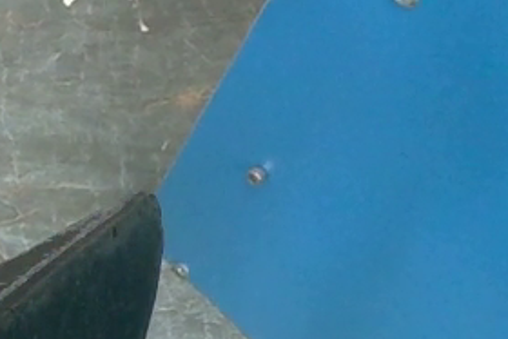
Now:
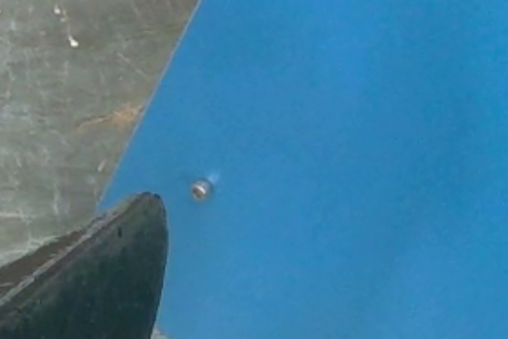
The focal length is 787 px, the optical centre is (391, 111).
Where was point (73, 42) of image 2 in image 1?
[143, 27]
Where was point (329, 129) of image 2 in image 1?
[377, 129]
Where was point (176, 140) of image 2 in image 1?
[237, 129]
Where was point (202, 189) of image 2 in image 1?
[257, 175]
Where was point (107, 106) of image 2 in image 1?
[173, 89]
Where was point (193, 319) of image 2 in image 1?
[243, 294]
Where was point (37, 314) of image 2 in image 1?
on the gripper
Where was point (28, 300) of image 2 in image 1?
on the gripper
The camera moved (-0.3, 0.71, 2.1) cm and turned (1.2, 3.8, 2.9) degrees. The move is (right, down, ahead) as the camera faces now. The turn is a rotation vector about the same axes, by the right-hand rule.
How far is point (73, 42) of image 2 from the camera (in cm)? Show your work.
Match in image 1: (143, 27)
Lens distortion: small
Corrected for the turn = (143, 27) rotated by (-1.2, -3.8, -2.9) degrees = (81, 56)
Shift in y = 56 - 42 = 14 px
Pixels from centre = 56 - 111 = -55 px
Depth = (focal length * move down - pixels from centre * move ahead) / shift = (787 * 0.71 - (-55) * 2.1) / 14 = (558.77 - (-115.5)) / 14 = 674.27 / 14 = 48.2 cm
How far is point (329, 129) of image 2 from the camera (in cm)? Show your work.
Match in image 1: (377, 129)
Lens distortion: small
Corrected for the turn = (377, 129) rotated by (-1.2, -3.8, -2.9) degrees = (326, 148)
Shift in y = 148 - 129 = 19 px
Pixels from centre = 148 - 111 = 37 px
Depth = (focal length * move down - pixels from centre * move ahead) / shift = (787 * 0.71 - 37 * 2.1) / 19 = (558.77 - 77.7) / 19 = 481.07 / 19 = 25.3 cm
